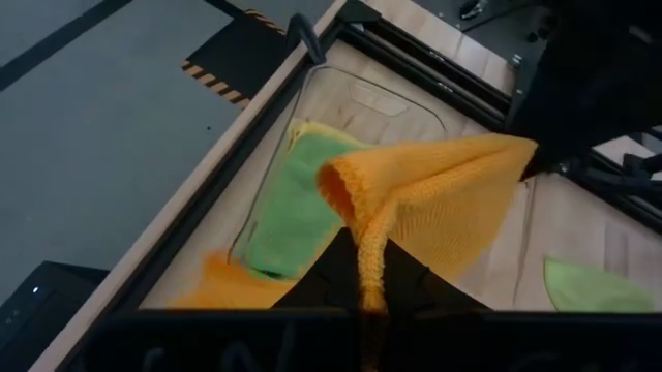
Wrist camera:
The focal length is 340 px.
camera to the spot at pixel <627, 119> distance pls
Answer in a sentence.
The depth of the spot at pixel <627, 119> is 4.6 inches.
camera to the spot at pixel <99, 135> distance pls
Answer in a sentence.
The depth of the spot at pixel <99, 135> is 47.1 inches.
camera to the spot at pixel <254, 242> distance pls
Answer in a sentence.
The depth of the spot at pixel <254, 242> is 13.3 inches.
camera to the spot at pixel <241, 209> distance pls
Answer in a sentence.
The depth of the spot at pixel <241, 209> is 15.0 inches.
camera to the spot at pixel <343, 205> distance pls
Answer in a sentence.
The depth of the spot at pixel <343, 205> is 4.0 inches.
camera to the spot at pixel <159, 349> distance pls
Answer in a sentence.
The depth of the spot at pixel <159, 349> is 1.4 inches.
